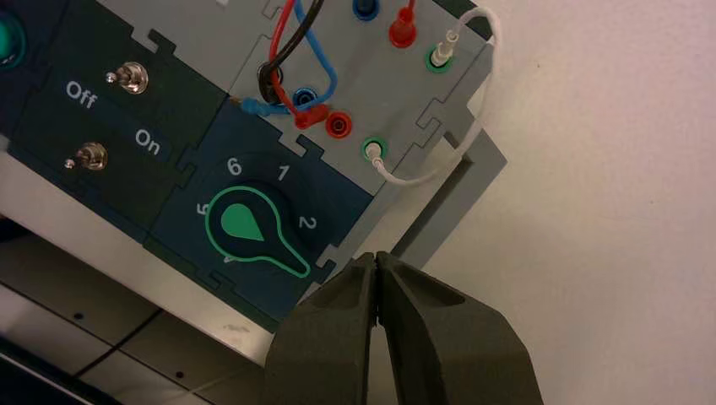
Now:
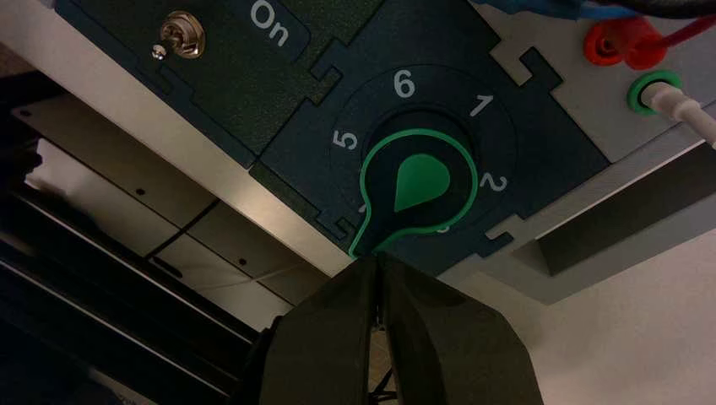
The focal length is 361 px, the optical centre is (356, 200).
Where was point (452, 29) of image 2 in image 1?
[254, 131]
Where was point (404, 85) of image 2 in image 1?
[234, 167]
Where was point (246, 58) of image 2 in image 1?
[134, 165]
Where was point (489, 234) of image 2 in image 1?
[318, 263]
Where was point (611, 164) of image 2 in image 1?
[373, 196]
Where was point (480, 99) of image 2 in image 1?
[282, 169]
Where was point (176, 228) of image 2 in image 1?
[109, 346]
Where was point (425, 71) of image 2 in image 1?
[245, 157]
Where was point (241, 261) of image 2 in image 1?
[178, 375]
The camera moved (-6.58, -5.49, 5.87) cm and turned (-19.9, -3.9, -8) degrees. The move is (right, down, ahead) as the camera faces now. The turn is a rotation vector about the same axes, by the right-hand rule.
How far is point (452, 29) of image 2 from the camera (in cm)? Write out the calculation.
Same point in image 1: (254, 131)
Lens distortion: small
Without the rotation = (254, 131) rotated by (19.9, 3.9, 8) degrees = (289, -26)
Disparity in x = 289 − 452 = -163 px
Pixels from centre = 289 − 356 = -67 px
Depth = (focal length × move right − pixels from centre × move ahead) ÷ disparity = (361 × (-6.58) − (-67) × 5.87) ÷ (-163) = (-2375.38 − (-393.29)) ÷ (-163) = -1982.09 ÷ (-163) = 12.2 cm
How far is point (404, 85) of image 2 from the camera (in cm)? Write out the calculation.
Same point in image 1: (234, 167)
Lens distortion: small
Without the rotation = (234, 167) rotated by (19.9, 3.9, 8) degrees = (265, 16)
Disparity in x = 265 − 404 = -139 px
Pixels from centre = 265 − 356 = -91 px
Depth = (focal length × move right − pixels from centre × move ahead) ÷ disparity = (361 × (-6.58) − (-91) × 5.87) ÷ (-139) = (-2375.38 − (-534.17)) ÷ (-139) = -1841.21 ÷ (-139) = 13.2 cm
